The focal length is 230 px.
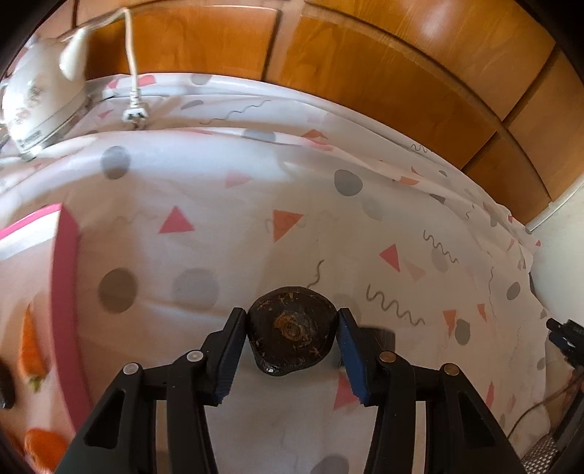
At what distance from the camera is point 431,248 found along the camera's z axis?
21.8cm

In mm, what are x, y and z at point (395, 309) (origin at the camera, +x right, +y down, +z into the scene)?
(87, 46, 169)

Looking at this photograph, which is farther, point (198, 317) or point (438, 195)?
point (438, 195)

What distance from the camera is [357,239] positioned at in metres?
0.19

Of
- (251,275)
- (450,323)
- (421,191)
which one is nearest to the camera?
(251,275)

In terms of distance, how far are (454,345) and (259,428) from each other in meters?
0.20

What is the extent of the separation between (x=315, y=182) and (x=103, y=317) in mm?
203

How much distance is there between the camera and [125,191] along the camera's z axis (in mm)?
143

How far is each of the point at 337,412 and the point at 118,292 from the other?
16.3 centimetres

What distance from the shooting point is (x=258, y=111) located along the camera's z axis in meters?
0.22

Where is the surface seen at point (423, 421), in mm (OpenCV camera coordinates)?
(113, 143, 126)

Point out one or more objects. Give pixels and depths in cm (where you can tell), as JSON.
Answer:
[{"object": "white floral-patterned electric kettle", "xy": [40, 98]}, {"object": "counter", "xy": [365, 237], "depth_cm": 19.5}, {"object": "pink-rimmed container", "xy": [68, 310]}]

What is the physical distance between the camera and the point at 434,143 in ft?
0.94

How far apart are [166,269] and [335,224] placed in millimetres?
138

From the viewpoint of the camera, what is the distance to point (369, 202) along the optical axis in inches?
8.38

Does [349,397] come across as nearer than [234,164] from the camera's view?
Yes

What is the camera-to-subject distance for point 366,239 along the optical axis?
194 mm

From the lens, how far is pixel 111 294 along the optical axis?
0.11 meters
